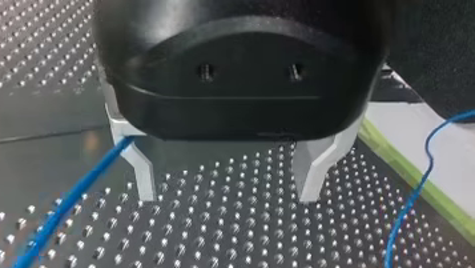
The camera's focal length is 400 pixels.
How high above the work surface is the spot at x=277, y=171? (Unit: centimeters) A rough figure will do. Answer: 0 cm
